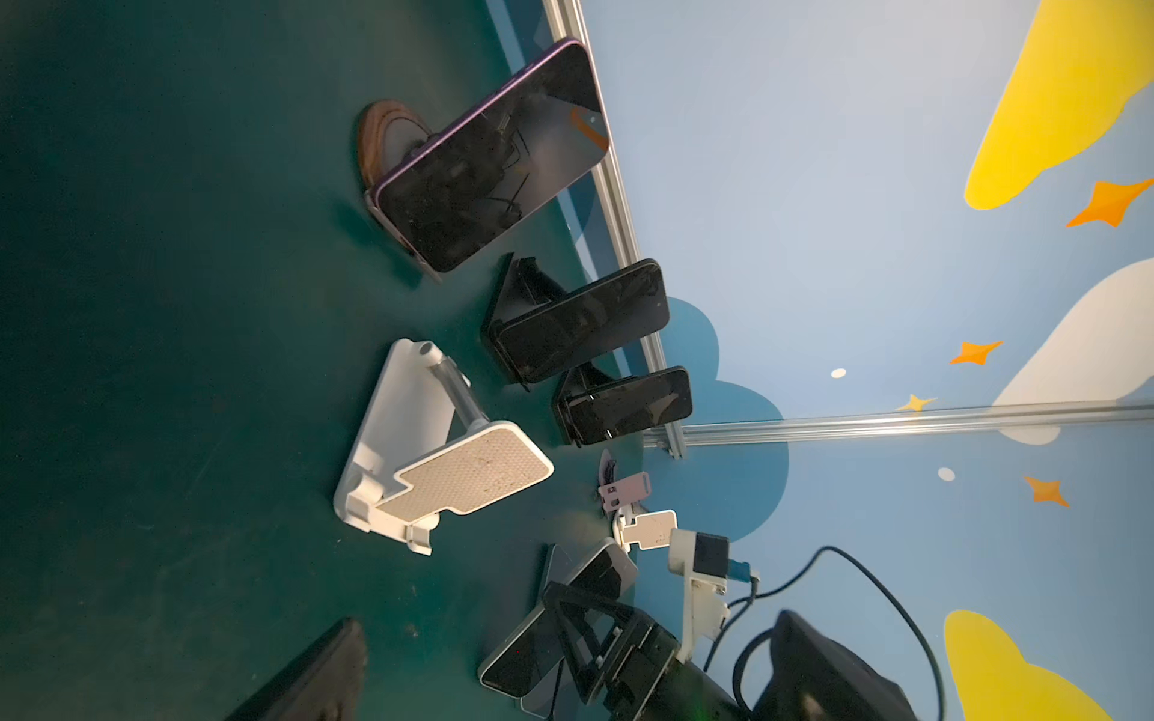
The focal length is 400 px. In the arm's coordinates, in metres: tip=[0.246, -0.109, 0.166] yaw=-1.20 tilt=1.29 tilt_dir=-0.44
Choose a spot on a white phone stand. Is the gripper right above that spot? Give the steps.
White phone stand: at (448, 476)
Where the gripper would land: (188, 571)
Gap right in the image ≈ 0.079 m
Gap up in the image ≈ 0.034 m
Image right, in the arm's axes = (cos(yaw), sin(yaw)) = (cos(-1.20), sin(-1.20)) = (0.362, -0.932)
Image up, in the arm's axes = (-sin(yaw), cos(yaw)) = (0.932, 0.362)
Move = gap right × image right + gap up × image up = 0.079 × (0.362, -0.932) + 0.034 × (0.932, 0.362) = (0.060, -0.061) m
Target = tip + move = (0.246, -0.109) + (0.060, -0.061) = (0.306, -0.170) m
Length of the move = √(0.060² + (-0.061)²) = 0.086 m
Lined up (within 0.02 m)? 0.086 ≥ 0.02, so no
